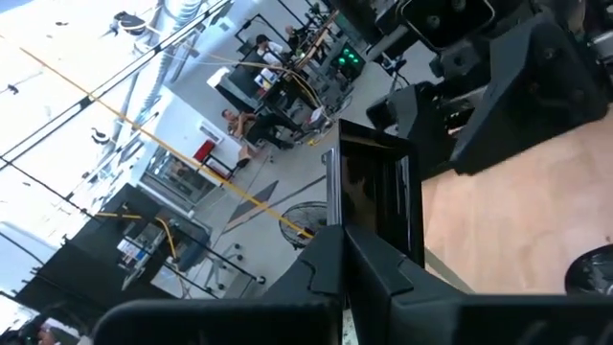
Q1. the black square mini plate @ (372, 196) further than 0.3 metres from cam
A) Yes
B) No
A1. B)

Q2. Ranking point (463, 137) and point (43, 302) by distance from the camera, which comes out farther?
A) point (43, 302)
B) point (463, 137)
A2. A)

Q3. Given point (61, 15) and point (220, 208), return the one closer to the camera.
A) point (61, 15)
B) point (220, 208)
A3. A)

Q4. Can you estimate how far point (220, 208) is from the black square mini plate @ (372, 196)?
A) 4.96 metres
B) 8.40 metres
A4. A)

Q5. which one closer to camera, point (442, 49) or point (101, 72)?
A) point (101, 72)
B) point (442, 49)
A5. B)

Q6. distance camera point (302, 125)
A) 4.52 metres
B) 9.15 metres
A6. A)

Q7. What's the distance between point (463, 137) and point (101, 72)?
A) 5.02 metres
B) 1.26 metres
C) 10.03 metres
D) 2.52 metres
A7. A)

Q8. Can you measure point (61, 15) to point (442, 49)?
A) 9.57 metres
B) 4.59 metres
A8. B)

